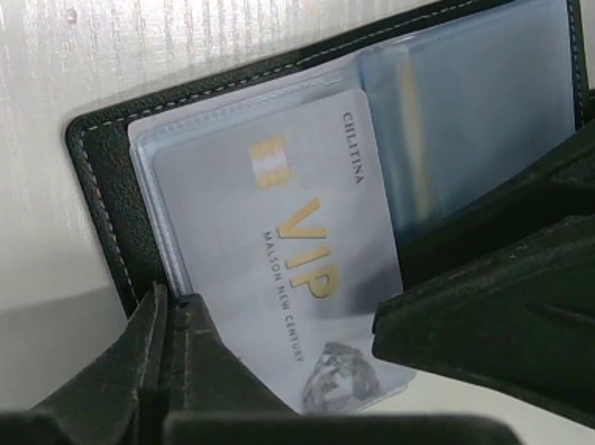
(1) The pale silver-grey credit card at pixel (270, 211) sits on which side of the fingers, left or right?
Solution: right
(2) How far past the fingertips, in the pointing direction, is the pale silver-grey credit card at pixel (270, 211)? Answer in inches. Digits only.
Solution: 0.8
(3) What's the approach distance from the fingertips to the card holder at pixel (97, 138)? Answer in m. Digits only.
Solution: 0.023
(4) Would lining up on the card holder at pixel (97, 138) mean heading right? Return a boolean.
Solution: False
